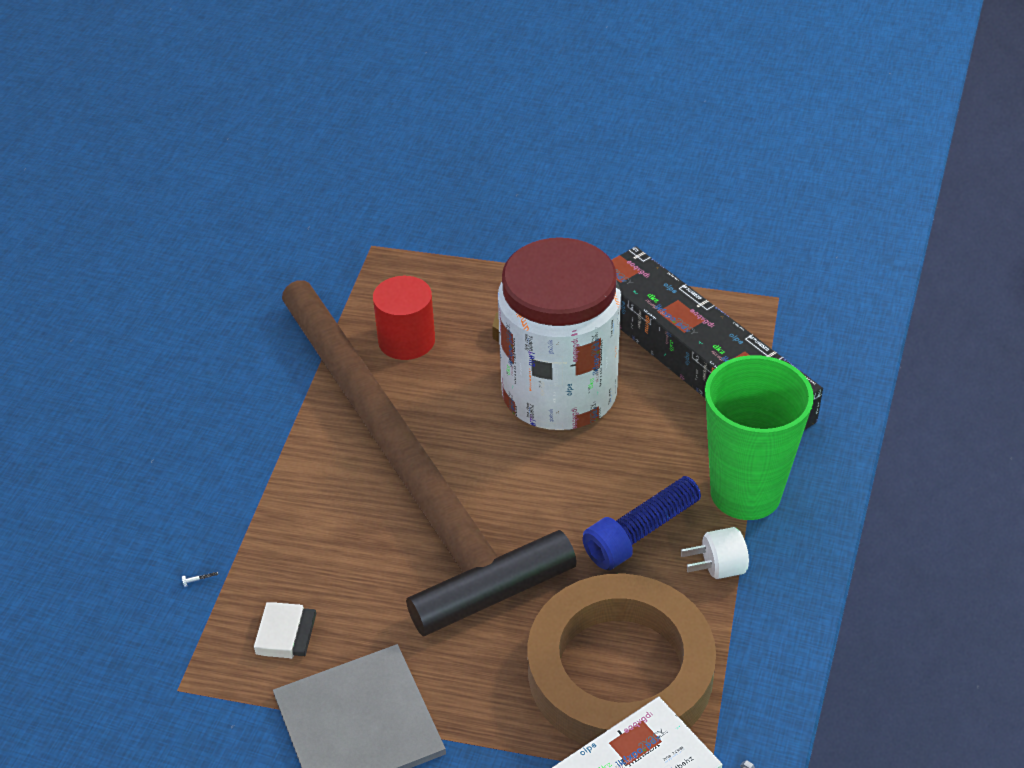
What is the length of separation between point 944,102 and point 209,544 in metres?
0.77

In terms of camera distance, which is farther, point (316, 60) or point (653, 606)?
point (316, 60)

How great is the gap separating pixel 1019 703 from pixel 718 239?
79.9 centimetres

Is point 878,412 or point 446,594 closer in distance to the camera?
point 446,594

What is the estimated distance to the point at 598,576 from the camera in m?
0.96

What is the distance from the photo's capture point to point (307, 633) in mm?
955

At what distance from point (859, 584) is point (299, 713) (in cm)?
107.7

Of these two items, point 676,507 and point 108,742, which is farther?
point 676,507

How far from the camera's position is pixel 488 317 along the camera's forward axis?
1.17 m

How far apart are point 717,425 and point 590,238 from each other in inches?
12.31

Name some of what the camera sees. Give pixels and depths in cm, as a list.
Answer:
- cup (748, 452): 96.2 cm

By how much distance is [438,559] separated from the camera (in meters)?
1.00

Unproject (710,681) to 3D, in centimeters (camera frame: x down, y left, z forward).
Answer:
(17.8, -11.9, 90.4)

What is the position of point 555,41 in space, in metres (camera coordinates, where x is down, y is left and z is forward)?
(-0.325, -0.041, 1.434)

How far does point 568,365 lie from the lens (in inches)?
40.51

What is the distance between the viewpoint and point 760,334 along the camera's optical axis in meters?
1.15

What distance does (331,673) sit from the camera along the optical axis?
3.068 ft

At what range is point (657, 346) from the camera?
3.677 feet
